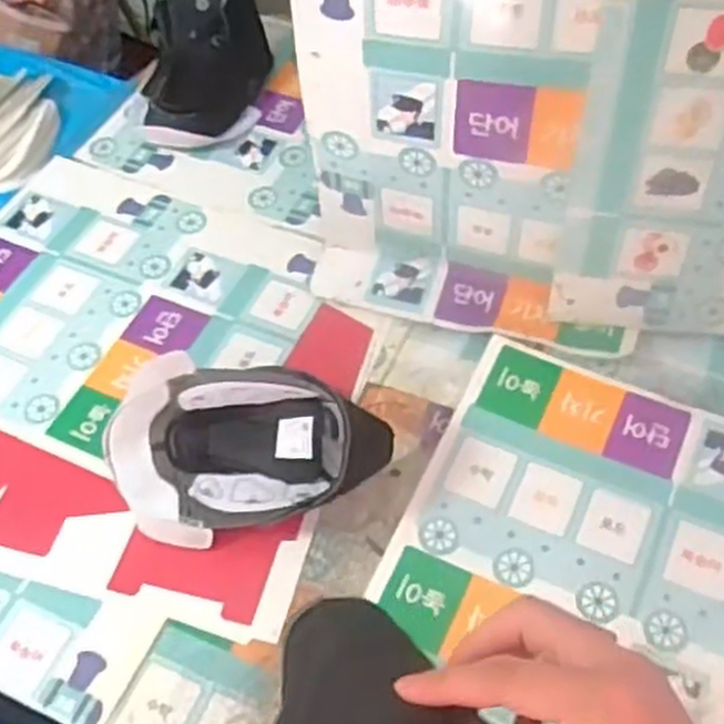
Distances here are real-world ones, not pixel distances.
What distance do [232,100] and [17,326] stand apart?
0.44 m

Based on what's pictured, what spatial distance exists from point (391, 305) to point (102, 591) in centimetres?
45.2

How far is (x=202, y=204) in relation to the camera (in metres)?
1.20

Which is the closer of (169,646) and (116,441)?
(169,646)

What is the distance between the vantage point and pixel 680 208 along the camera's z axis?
2.860 ft

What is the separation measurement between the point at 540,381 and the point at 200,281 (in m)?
0.44

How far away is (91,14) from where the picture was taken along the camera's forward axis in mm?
1650

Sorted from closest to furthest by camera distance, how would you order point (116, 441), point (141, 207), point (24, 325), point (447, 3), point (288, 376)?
1. point (447, 3)
2. point (288, 376)
3. point (116, 441)
4. point (24, 325)
5. point (141, 207)

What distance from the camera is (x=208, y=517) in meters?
0.90

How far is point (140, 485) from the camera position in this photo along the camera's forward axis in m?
0.93

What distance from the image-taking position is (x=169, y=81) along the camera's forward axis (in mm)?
1213

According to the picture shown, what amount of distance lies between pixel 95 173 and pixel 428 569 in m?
0.74

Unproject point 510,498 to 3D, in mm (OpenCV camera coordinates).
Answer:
(152, 140, 902)

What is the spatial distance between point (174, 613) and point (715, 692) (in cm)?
51.2

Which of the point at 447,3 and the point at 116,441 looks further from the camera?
the point at 116,441

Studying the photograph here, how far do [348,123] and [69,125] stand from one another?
23.01 inches

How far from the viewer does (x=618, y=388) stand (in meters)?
0.96

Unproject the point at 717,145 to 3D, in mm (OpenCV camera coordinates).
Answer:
(334, -203, 817)

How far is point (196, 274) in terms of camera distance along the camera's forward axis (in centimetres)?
112.1

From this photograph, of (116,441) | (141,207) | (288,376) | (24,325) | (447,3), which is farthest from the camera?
(141,207)

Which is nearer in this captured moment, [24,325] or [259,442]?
[259,442]

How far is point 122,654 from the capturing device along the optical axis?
0.86m

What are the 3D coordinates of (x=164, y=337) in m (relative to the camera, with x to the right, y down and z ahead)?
(-0.237, -0.029, 1.072)
